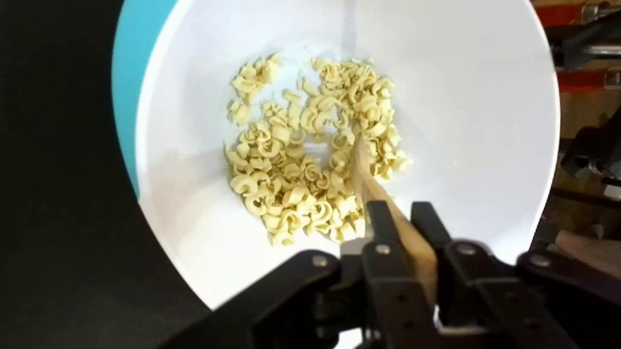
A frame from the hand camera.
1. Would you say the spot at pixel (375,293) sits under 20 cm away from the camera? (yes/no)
Yes.
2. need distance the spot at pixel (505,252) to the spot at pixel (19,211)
About 356 mm.
